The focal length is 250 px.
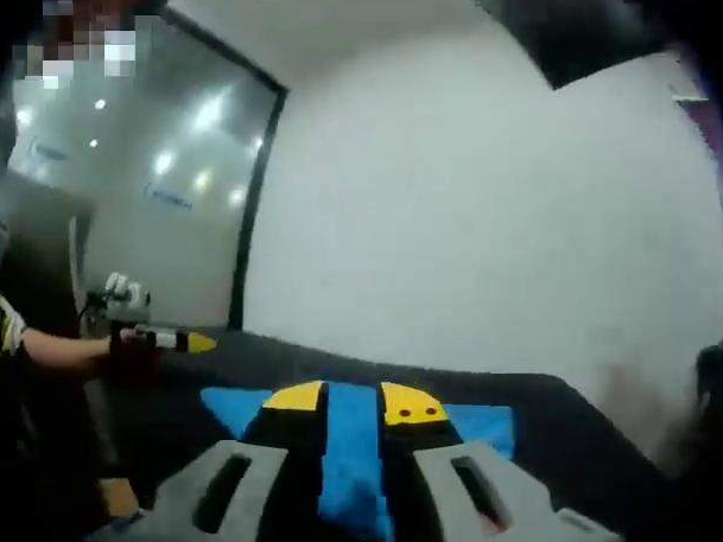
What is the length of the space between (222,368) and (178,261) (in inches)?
27.34

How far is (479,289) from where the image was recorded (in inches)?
25.30

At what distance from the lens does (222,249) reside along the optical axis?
1.057 metres

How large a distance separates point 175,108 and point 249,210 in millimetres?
684

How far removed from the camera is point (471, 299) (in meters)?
0.648

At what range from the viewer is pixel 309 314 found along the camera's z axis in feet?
2.987

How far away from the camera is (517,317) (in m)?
0.576

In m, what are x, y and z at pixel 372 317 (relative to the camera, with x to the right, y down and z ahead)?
(0.034, 0.147, 0.786)

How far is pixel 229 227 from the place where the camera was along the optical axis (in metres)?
1.088

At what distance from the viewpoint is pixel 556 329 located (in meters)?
0.510

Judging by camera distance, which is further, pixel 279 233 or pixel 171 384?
pixel 279 233

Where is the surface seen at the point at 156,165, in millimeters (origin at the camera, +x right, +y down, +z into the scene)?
(-854, -439, 711)

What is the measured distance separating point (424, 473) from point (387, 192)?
850mm

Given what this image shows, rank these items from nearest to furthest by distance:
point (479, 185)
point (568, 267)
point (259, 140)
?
point (568, 267), point (479, 185), point (259, 140)

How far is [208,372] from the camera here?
37.2 centimetres

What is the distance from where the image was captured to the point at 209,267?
99.7 centimetres

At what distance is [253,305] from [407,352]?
734mm

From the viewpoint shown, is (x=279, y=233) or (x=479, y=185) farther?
(x=279, y=233)

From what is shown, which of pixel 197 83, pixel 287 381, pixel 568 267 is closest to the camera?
pixel 287 381

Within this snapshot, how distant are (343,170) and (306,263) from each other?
0.401 metres

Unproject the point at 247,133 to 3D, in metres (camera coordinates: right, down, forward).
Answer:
(-0.626, -0.760, 1.128)

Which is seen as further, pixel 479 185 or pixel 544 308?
pixel 479 185

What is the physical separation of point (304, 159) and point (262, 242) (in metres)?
0.437
